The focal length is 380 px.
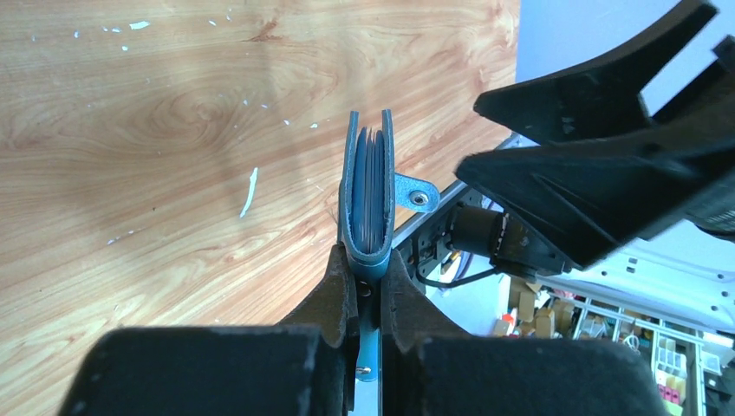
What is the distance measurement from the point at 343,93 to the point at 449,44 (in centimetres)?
18.9

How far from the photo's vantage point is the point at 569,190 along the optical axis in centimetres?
17.1

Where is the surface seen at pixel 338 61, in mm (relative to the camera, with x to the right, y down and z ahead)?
(-27, -114, 284)

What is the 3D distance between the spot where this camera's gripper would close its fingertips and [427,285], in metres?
0.346

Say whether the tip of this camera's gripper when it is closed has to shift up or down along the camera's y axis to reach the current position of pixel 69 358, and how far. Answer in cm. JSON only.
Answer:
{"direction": "down", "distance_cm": 5.3}

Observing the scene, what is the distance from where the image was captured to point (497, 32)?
530 mm

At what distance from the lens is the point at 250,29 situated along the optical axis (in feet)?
0.723

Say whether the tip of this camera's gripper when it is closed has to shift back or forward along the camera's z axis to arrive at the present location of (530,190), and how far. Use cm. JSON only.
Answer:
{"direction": "forward", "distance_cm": 2.9}

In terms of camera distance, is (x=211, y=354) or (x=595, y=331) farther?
(x=595, y=331)

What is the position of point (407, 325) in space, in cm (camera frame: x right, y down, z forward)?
(0.7, 2.3, 7.6)

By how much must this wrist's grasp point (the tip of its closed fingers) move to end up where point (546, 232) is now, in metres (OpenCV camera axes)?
(0.088, -0.007, 0.039)

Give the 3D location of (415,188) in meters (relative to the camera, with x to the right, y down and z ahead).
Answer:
(0.017, -0.009, 0.151)

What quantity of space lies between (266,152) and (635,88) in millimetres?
223

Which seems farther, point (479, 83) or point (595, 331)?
point (595, 331)

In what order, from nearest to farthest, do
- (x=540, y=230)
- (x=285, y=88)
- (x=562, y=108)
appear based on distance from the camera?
(x=540, y=230)
(x=562, y=108)
(x=285, y=88)

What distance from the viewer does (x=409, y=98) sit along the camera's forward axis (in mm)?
376

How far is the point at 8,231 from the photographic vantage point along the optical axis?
0.497 ft

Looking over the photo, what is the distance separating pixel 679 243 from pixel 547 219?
12.75 inches

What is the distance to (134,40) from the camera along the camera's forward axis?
0.568ft

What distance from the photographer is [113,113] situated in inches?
6.80

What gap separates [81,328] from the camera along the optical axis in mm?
180

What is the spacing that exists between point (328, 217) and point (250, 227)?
7.7 cm

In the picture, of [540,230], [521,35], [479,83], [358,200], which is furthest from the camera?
[521,35]

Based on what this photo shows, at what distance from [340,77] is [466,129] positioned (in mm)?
267

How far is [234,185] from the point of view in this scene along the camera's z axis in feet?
0.765

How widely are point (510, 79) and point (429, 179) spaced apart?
0.935 feet

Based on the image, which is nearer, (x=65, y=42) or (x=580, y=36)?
(x=65, y=42)
